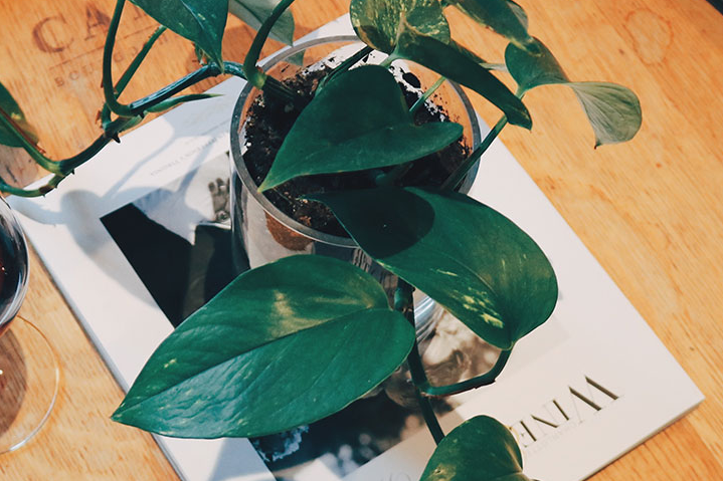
Operator: what depth is the glass planter at (290, 232) at
[cm] Just the number.
Robot: 47.3
Operator: How long is the green heart-shaped leaf at (272, 354) from one end to the other in cm? Just the number.
Robot: 9.7
Operator: depth from camera for the green heart-shaped leaf at (272, 354)
[cm] Just the number.
Robot: 37.1
Operator: To pick up the glass planter at (290, 232), how wide is it across in cm? Just the number.
Robot: 11.1
Operator: Estimate, in the real 3D scene, the distance from the green heart-shaped leaf at (272, 354) to the glass planter at (290, 232). [cm] Just the number.
Robot: 11.2
